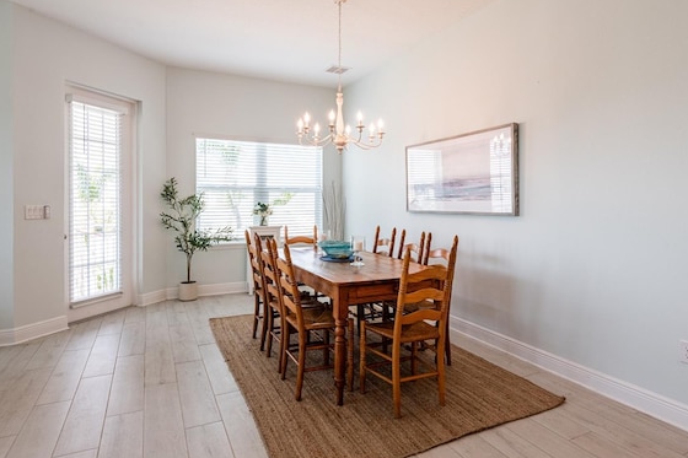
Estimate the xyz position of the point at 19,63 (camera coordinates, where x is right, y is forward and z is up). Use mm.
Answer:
(-2861, 3724, 1466)

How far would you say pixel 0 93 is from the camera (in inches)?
144

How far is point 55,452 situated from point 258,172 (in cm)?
423

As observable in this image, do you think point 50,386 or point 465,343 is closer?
point 50,386

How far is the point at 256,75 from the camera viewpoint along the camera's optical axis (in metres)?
5.63

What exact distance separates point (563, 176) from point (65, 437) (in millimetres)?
3450

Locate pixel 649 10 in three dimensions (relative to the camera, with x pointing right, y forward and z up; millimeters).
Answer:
(1796, 2306, 1286)

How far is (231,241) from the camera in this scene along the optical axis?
18.9ft

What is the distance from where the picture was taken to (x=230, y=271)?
5.76 m

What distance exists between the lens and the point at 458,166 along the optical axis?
379cm

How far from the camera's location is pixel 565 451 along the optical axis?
205cm

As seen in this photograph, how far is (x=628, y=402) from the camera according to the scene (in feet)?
8.15

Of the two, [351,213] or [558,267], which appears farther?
[351,213]

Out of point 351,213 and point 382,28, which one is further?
point 351,213

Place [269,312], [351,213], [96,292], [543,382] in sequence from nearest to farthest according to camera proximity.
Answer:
1. [543,382]
2. [269,312]
3. [96,292]
4. [351,213]

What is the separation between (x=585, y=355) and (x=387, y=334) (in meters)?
1.43

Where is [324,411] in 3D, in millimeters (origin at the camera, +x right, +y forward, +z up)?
(-110, 2476, -1089)

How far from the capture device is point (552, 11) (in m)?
2.90

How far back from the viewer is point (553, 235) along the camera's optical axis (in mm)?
2971

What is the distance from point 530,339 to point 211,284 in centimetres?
407

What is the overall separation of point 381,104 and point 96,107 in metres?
3.23

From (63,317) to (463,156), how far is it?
13.6 ft

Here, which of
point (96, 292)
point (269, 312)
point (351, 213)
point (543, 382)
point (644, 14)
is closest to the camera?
point (644, 14)
